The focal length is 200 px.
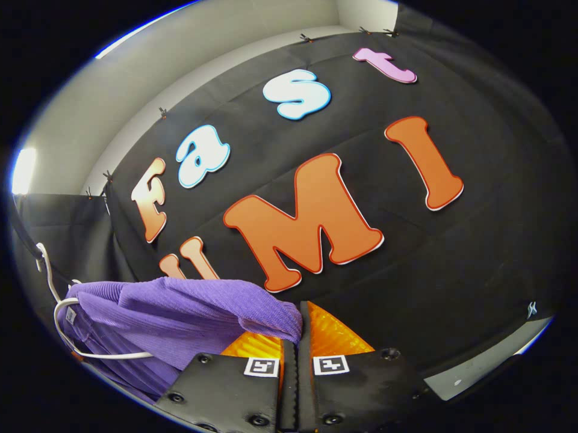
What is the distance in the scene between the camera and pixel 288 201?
21.13 inches

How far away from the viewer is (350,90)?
0.500m

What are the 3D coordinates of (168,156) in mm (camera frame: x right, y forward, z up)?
(-508, 662, 292)

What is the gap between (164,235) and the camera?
0.642 meters

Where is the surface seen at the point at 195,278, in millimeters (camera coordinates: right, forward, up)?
(-341, 609, -251)

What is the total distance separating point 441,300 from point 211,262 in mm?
801

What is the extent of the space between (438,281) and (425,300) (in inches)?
3.18

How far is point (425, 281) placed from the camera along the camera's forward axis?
453 mm

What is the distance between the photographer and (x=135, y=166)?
2.363ft

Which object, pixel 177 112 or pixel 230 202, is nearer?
pixel 230 202

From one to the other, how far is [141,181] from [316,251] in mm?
836

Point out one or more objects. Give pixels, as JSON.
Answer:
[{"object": "white hanger", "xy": [115, 356]}]

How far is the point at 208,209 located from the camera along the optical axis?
59.4 centimetres

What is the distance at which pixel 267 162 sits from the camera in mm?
558

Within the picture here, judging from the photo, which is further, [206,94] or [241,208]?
[206,94]

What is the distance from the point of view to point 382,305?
48.2 cm

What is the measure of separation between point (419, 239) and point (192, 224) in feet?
2.366

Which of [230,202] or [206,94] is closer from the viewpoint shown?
[230,202]
